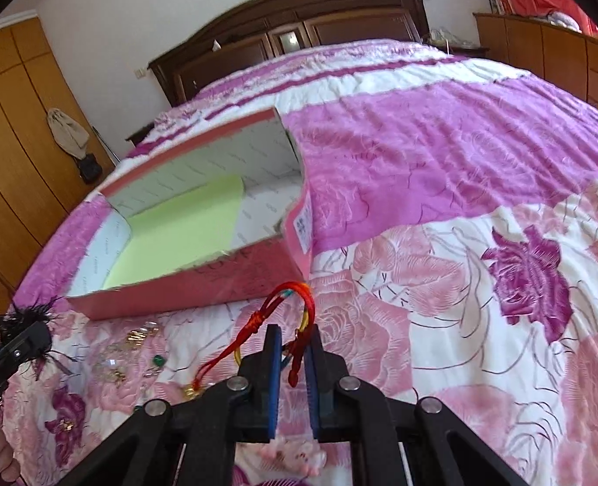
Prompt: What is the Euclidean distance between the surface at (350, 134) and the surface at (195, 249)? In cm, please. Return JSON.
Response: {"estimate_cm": 22}

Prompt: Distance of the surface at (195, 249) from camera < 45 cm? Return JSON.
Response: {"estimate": true}

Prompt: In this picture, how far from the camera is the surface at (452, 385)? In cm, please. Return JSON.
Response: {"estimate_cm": 10}

